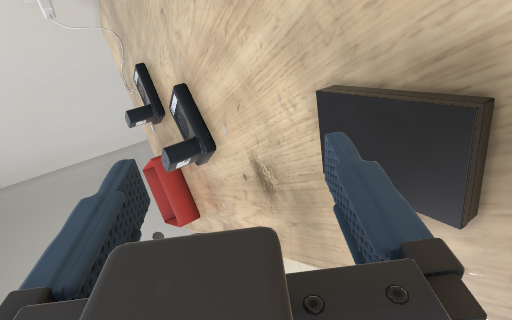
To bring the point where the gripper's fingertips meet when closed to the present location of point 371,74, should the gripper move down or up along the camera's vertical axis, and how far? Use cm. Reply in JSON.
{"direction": "up", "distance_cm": 6.4}

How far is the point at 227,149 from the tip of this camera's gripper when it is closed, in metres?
0.321

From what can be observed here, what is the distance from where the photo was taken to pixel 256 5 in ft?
0.942

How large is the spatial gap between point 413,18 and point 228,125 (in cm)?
29.9

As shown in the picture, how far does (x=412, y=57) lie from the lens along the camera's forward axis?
18.2 cm

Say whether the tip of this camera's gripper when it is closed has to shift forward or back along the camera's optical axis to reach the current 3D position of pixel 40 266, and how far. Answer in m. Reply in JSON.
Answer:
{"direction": "back", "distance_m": 0.062}

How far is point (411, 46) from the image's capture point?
0.589ft

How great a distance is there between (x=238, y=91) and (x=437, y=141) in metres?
0.255

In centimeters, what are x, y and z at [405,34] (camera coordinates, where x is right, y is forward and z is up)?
(8.9, 18.0, 7.5)

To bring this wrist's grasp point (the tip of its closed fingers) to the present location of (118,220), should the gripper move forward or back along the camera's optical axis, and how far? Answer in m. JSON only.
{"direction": "back", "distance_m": 0.032}

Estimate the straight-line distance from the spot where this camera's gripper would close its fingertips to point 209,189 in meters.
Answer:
0.493

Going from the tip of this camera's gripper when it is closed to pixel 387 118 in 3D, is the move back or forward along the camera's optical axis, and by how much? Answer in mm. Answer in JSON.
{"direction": "forward", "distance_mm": 30}

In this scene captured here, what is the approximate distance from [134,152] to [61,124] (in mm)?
1657

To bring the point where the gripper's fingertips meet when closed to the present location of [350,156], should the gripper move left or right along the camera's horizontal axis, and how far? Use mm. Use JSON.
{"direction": "right", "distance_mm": 52}

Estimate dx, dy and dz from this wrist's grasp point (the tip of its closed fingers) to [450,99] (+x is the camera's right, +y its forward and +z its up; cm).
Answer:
(11.6, 0.4, 3.7)

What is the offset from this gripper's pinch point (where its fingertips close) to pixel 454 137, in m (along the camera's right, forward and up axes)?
(0.115, 0.000, 0.016)

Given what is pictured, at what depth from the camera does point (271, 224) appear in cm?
44.0

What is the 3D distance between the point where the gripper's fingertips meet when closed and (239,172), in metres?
0.312

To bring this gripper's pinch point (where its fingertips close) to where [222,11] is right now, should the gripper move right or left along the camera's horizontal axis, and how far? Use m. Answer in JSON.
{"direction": "left", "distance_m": 0.026}

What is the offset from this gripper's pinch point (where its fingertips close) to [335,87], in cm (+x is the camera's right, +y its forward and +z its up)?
(7.2, 7.3, 6.0)
